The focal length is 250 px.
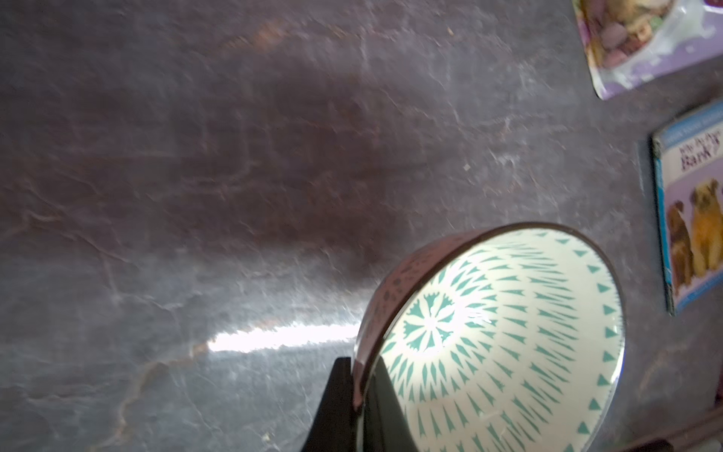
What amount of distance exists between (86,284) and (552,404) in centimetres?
24.0

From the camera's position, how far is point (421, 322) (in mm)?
136

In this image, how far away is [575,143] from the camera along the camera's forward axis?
0.252 m

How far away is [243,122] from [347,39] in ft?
0.282

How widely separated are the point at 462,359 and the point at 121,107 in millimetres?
222

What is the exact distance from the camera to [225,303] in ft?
0.524

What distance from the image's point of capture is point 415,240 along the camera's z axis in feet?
0.660

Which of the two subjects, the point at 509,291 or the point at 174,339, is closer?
the point at 509,291

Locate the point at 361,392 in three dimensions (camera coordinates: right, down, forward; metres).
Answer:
(0.001, 0.044, 0.072)

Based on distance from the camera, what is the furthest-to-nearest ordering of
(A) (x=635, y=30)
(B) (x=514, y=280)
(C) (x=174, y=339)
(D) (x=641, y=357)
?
(D) (x=641, y=357) > (A) (x=635, y=30) > (C) (x=174, y=339) > (B) (x=514, y=280)

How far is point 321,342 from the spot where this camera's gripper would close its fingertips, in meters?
0.097

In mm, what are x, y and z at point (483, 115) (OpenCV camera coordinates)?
(104, -85, 211)

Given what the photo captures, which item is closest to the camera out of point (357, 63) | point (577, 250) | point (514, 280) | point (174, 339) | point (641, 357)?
point (577, 250)

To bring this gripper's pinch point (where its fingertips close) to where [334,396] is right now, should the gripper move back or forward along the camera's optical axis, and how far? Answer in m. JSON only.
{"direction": "back", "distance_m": 0.022}

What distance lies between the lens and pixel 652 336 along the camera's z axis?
13.20 inches

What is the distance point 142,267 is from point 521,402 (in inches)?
8.25

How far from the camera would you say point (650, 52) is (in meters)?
0.213

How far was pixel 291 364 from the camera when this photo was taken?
6.99 inches

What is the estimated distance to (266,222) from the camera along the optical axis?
0.535 feet

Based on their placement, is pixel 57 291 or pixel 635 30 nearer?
pixel 57 291

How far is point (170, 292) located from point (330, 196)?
11.0 centimetres

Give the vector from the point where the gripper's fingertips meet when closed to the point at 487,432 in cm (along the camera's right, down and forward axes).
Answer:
(6.1, 4.2, 2.5)

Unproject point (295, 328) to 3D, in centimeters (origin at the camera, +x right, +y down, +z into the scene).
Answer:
(-4.4, 6.7, 17.6)

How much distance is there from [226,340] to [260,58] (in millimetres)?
165

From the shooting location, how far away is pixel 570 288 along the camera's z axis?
0.104 m

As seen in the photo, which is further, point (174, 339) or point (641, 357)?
point (641, 357)

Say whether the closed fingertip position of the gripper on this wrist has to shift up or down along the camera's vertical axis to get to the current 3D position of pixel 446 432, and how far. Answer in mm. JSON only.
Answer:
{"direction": "down", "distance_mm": 43}
